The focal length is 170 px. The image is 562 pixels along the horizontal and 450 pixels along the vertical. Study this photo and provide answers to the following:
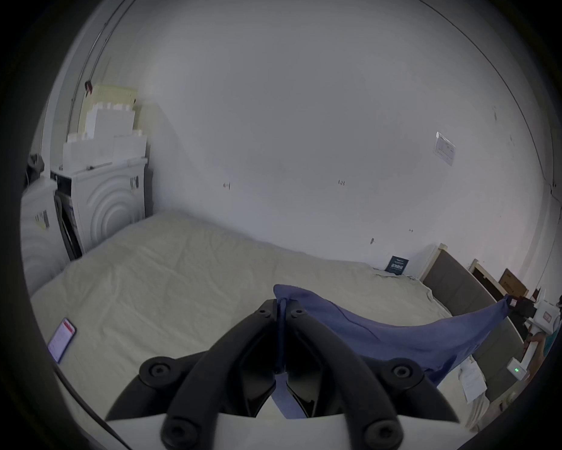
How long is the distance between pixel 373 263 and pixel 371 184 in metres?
0.56

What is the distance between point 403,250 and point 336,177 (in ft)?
2.42

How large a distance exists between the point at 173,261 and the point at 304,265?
2.157ft

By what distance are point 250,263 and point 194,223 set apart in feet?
1.58

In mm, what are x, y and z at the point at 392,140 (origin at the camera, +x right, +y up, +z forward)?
(652, 501, 787)

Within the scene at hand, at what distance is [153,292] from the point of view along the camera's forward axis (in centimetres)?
47.1

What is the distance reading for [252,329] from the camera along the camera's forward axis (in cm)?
7.3

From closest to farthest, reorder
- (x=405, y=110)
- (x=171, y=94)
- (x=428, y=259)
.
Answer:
(x=405, y=110) < (x=171, y=94) < (x=428, y=259)

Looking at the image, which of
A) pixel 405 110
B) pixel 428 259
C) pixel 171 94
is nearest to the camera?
pixel 405 110

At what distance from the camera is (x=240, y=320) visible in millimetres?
504

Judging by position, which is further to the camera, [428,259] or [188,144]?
[428,259]

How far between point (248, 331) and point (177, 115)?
1.28 meters

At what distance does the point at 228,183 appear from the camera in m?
0.99

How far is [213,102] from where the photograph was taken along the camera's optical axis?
80.5cm

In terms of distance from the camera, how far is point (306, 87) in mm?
736

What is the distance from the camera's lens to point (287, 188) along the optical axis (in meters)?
0.96

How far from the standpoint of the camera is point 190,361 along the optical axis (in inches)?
2.00

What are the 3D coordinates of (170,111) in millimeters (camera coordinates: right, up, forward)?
(-746, 769, 830)

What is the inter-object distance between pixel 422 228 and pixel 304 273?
93.6 centimetres

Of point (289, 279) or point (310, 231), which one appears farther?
point (310, 231)

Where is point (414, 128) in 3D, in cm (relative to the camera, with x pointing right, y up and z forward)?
(81.9, 59.6, 72.9)

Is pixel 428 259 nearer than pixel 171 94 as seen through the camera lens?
No

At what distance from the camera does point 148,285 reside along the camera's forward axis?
48.3 cm
